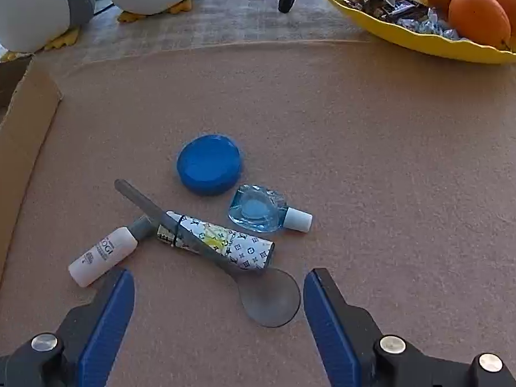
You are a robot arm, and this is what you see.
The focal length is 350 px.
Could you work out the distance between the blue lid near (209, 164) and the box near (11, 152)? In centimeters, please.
About 18.3 cm.
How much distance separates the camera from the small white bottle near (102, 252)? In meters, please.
Somewhere near 0.241 m.
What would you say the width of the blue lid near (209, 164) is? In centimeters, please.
I'd put it at 5.0 cm.
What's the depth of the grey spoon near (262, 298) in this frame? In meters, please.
0.218 m.
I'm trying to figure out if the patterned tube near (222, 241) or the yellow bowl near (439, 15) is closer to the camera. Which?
The patterned tube is nearer the lens.
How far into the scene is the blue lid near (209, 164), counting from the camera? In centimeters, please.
It's roughly 26.9 cm from the lens.
